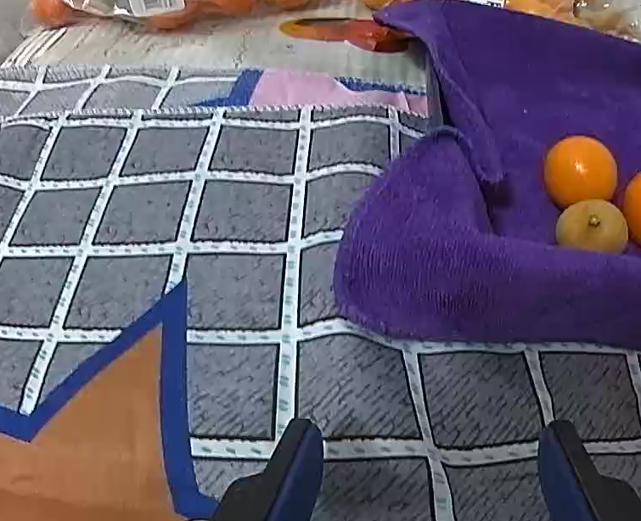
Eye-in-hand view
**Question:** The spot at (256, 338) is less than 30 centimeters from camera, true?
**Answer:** Yes

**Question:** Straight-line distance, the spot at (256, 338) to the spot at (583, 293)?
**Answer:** Roughly 10.5 centimeters

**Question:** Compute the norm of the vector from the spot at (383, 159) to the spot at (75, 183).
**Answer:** Roughly 13.7 centimeters

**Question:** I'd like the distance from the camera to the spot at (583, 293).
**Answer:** Roughly 15.1 centimeters

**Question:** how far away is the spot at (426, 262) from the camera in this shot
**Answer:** Roughly 15.2 centimeters

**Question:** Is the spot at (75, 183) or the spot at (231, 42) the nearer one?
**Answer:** The spot at (75, 183)

